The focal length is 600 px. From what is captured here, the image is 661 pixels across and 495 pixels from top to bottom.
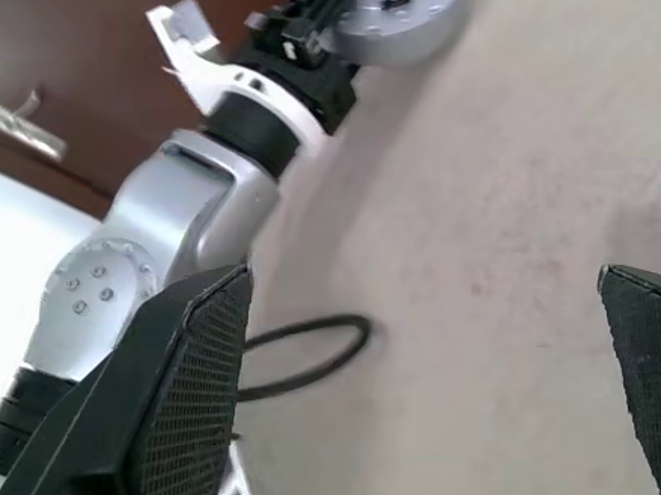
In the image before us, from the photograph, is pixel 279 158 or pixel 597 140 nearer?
pixel 597 140

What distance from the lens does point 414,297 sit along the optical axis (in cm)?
24.9

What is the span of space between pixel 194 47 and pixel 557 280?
0.194 meters

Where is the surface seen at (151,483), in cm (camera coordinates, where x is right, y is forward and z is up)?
(-1.8, 6.3, -2.4)

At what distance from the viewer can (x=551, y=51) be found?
0.790 feet

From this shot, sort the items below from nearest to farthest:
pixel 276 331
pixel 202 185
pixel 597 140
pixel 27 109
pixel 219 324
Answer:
pixel 219 324 < pixel 597 140 < pixel 202 185 < pixel 276 331 < pixel 27 109

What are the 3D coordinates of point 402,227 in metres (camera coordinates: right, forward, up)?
(0.034, 0.275, 0.009)

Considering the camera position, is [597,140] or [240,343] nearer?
[240,343]

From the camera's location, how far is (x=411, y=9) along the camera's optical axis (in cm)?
27.5

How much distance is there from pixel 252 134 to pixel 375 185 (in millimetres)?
77

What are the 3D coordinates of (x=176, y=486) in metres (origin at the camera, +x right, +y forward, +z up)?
(-0.017, 0.069, -0.027)

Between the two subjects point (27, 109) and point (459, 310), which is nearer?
point (459, 310)

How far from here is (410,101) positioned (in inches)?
12.38

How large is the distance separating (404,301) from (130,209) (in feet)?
0.398

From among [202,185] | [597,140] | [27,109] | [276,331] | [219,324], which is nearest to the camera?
[219,324]

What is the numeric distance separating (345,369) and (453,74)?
155mm

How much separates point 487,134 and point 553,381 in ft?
0.385

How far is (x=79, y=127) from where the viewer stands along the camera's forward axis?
37.07 inches

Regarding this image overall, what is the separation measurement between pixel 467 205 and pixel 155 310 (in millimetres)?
186

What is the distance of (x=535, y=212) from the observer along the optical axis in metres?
0.213

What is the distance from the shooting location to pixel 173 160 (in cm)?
26.2

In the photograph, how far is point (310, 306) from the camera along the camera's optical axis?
0.311 metres

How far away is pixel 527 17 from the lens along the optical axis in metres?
0.262
